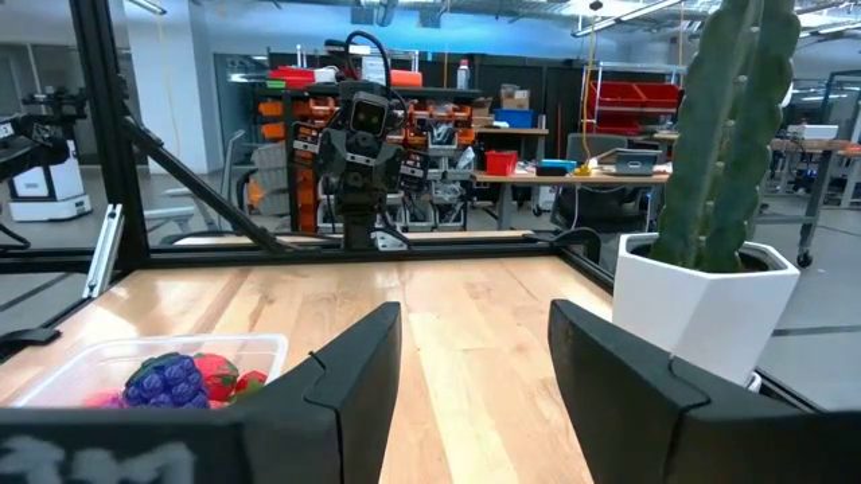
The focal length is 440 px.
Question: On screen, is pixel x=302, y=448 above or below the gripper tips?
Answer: below

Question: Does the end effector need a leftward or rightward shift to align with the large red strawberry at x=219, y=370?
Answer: left

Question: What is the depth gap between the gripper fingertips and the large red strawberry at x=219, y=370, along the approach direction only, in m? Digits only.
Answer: 0.189

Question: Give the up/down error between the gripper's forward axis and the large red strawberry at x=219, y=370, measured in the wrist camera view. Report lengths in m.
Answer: 0.158 down

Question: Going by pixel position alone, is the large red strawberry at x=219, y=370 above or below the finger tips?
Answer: below

